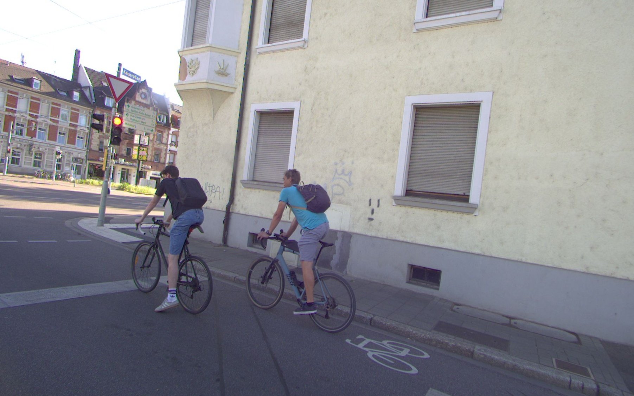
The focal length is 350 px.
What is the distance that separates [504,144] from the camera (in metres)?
5.99

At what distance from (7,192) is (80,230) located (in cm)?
1137

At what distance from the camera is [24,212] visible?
10873 millimetres

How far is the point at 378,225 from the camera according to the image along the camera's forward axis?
7007 mm

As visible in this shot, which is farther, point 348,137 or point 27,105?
point 27,105

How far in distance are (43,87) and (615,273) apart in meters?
64.5

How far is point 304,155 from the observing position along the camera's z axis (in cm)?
800

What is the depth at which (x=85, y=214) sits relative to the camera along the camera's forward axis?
12571mm

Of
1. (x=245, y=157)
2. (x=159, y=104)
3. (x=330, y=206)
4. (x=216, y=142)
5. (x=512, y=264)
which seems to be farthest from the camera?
(x=159, y=104)

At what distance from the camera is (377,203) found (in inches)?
278

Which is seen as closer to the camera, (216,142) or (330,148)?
(330,148)

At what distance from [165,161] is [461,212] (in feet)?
222

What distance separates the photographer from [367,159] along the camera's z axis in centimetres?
723

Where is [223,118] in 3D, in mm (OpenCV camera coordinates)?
(-2531, -2059, 9386)

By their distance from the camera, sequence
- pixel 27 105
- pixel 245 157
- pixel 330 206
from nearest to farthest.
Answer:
pixel 330 206, pixel 245 157, pixel 27 105

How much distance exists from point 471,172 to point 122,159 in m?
61.6

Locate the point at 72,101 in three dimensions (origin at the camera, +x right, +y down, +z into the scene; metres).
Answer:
(-36.57, -13.95, 51.58)

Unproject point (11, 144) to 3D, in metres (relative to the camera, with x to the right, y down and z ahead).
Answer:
(-40.85, -6.86, 45.79)

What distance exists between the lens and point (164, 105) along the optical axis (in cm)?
6829

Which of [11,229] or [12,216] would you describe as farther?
[12,216]

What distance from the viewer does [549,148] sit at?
5656mm

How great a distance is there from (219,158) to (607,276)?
841 centimetres

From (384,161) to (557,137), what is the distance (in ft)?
9.39
